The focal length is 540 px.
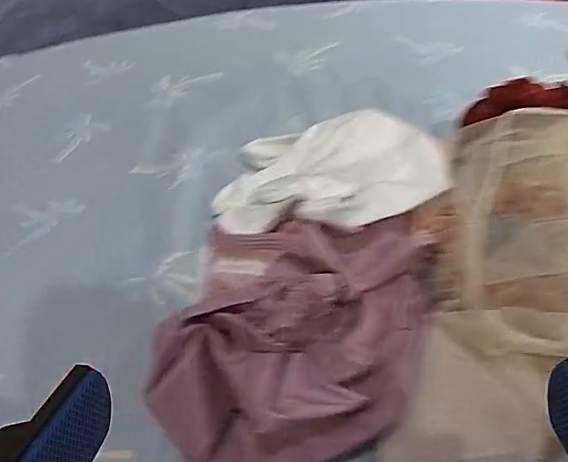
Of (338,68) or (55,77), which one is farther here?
(55,77)

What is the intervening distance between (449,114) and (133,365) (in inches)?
9.20

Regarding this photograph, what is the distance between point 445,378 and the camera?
0.182 meters

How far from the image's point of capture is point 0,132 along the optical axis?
37.2cm

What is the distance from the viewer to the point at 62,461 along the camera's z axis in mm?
89

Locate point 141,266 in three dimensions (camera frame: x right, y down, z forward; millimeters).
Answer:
(-73, 18, 266)

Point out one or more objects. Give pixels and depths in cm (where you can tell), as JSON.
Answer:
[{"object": "crumpled purple cloth", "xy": [294, 380], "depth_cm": 18.1}, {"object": "beige mesh bag", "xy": [561, 268]}, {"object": "pale blue cushion", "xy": [38, 180], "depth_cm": 32.4}]

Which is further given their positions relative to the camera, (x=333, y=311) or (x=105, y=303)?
(x=105, y=303)

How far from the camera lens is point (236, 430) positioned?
0.587 ft

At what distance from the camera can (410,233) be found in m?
0.221

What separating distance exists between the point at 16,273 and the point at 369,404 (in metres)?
0.206

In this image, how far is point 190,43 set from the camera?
1.351 ft

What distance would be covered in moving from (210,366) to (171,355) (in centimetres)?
1.5

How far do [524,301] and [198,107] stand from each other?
0.247 metres

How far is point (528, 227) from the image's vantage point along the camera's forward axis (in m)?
0.198

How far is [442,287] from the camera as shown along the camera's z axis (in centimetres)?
20.1

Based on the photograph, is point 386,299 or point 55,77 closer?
point 386,299

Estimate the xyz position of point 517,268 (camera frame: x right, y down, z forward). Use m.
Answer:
(0.088, 0.015, 0.189)
